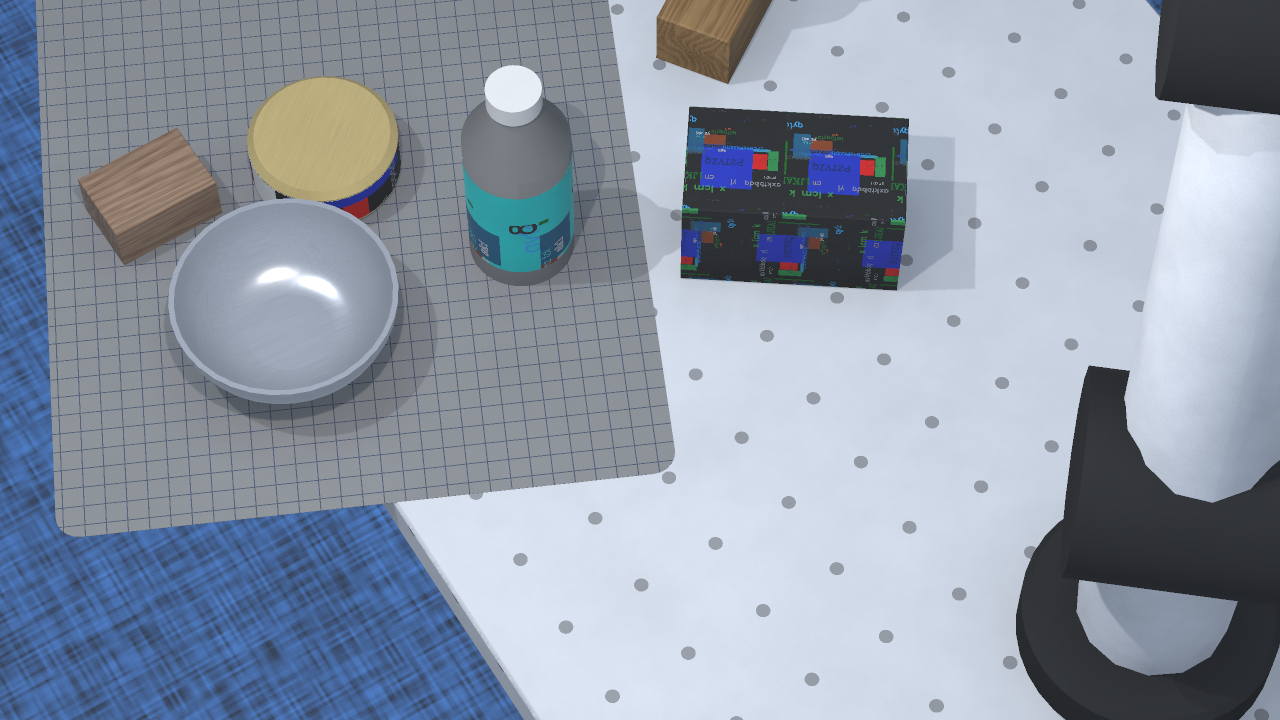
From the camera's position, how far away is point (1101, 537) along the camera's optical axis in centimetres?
150.5

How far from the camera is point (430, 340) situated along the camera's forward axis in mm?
1778

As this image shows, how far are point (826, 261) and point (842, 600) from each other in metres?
0.196

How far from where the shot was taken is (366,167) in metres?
1.793

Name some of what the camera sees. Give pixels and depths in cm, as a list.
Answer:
- bottle (518, 181): 170.5 cm
- bowl (284, 300): 178.6 cm

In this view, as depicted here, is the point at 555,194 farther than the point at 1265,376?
Yes

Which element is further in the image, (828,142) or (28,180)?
(28,180)

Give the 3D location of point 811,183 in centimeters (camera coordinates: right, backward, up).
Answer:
(9.3, -174.4, 9.6)

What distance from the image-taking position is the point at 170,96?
1860mm

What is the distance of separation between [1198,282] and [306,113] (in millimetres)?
601

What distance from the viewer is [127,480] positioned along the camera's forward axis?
5.688ft

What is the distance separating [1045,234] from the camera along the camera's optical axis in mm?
1813

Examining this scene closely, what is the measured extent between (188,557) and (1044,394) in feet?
3.434

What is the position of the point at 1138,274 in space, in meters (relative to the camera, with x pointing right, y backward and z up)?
(0.279, -1.800, 0.048)

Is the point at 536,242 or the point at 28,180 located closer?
the point at 536,242

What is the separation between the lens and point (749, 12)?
6.061ft

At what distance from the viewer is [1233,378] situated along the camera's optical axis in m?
1.436

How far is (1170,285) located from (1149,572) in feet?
0.531
